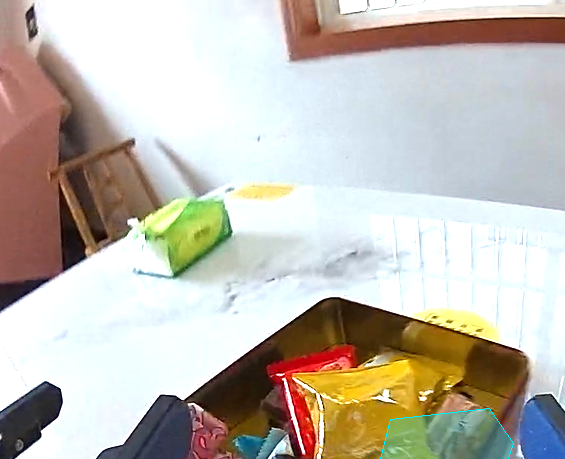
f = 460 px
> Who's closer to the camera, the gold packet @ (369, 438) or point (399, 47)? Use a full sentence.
Of the gold packet @ (369, 438) and point (399, 47), nearest the camera position is the gold packet @ (369, 438).
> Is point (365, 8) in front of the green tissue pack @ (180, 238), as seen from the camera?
no
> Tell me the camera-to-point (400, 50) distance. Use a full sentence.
The z-distance from the camera to point (400, 50) is 114.1 cm.
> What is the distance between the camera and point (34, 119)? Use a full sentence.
The distance between the lens and point (34, 119) is 199.8 cm.
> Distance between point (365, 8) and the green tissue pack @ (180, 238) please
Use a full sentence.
Point (365, 8) and the green tissue pack @ (180, 238) are 110.9 cm apart.
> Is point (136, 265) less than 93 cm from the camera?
yes
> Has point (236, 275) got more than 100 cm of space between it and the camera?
no
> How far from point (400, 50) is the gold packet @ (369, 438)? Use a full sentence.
The direct distance between the gold packet @ (369, 438) and point (400, 50) works out to 113.8 cm.
